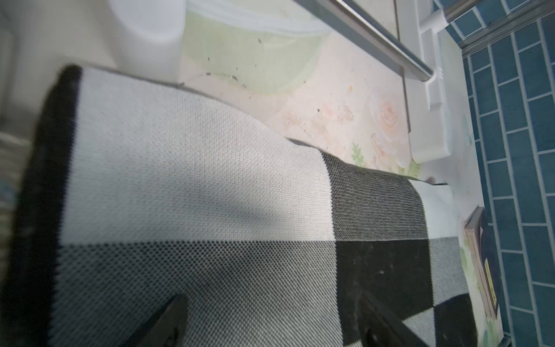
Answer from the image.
What's the left-right and up-down distance between where the gripper is pointing and the weave at (194, 179)? A rough figure will do. Left by 4cm, up by 4cm
How far ahead of the fingertips, along the approach axis, is the weave at (194, 179)? A rough figure will do. 3cm
